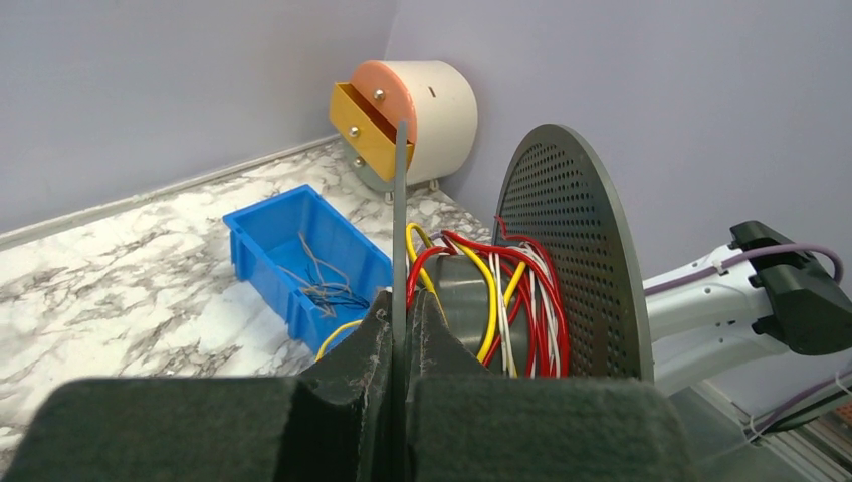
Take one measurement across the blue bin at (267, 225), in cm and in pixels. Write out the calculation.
Real size ≈ 17.1 cm
Edge pixels: (261, 295), (346, 219)
Size in pixels = sqrt((346 - 261)^2 + (295 - 219)^2) = 114 px
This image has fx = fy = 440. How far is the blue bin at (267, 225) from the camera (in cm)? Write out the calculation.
Depth = focal length * real size / size in pixels = 440 * 17.1 / 114 = 66.0 cm
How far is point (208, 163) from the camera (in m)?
0.819
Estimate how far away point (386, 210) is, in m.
0.901
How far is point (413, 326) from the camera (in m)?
0.108
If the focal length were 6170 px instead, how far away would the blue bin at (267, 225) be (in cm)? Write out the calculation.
Depth = focal length * real size / size in pixels = 6170 * 17.1 / 114 = 925.5 cm
